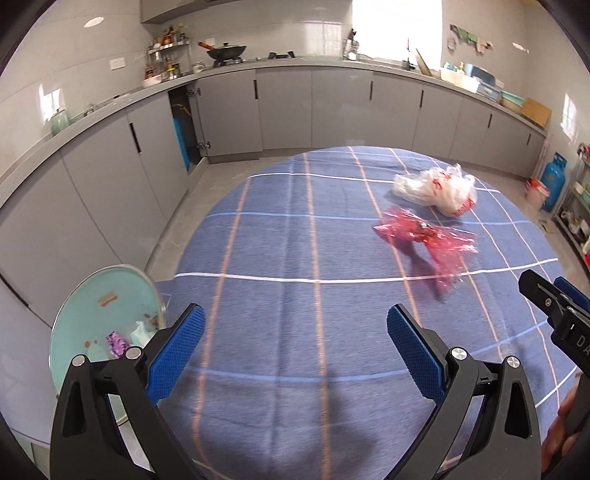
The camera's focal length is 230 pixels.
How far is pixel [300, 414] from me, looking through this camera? ~0.122 m.
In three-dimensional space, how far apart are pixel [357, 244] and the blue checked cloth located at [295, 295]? ~0.092 m.
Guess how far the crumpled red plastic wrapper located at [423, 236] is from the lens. ~0.210 m.
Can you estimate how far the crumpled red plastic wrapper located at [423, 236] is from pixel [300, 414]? ~0.198 m.
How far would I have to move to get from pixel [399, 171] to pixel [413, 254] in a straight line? ~0.189 m.
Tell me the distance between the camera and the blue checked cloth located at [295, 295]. ~0.195 m.
